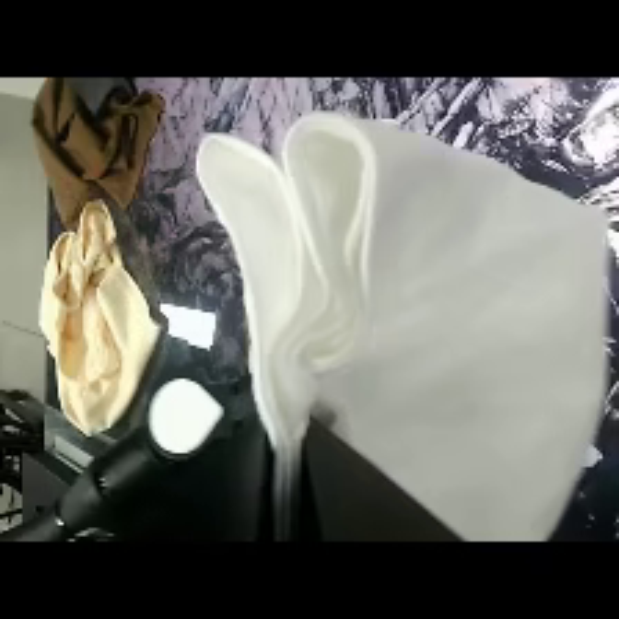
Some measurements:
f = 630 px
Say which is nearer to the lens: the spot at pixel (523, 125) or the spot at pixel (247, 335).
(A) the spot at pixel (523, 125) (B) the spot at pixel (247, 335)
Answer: A
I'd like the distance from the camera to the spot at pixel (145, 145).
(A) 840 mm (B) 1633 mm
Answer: A
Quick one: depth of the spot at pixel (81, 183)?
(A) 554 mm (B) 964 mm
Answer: B
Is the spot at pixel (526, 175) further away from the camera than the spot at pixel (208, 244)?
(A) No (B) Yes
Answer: A
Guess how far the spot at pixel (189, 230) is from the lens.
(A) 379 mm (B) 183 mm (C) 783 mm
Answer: C
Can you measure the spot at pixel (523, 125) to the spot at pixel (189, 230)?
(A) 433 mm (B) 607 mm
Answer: A
